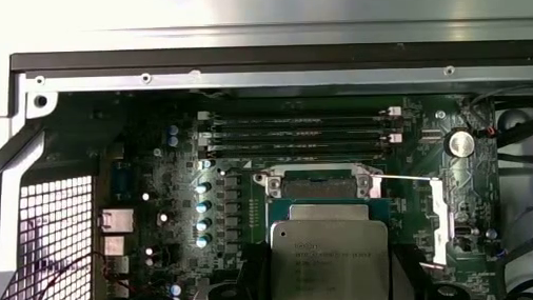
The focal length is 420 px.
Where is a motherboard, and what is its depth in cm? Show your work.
Position in the image: (333, 180)
Edges: (133, 218), (498, 220)
Size in the image = sqrt((498 - 133)^2 + (220 - 218)^2) = 365 px
True size: about 28.5 cm
Distance from the camera = focal length * true size / size in the image = 420 * 28.5 / 365 = 32.8 cm
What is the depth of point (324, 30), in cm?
35.5
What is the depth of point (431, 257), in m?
0.324
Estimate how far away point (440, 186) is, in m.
0.282
